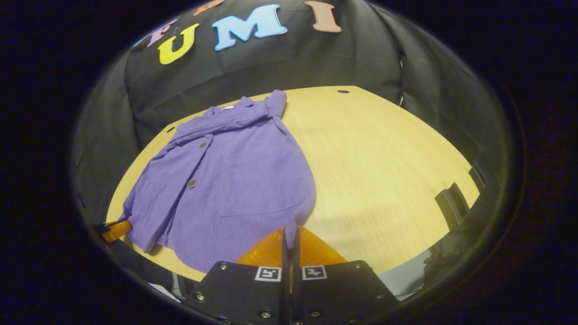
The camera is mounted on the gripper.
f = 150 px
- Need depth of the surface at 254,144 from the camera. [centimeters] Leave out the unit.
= 26.3
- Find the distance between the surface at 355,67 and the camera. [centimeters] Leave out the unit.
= 51.7
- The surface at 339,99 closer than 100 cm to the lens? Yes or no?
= yes
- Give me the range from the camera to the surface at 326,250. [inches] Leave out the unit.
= 3.6
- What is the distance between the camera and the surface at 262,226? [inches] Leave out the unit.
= 5.8
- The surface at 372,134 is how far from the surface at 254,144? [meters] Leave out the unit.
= 0.233
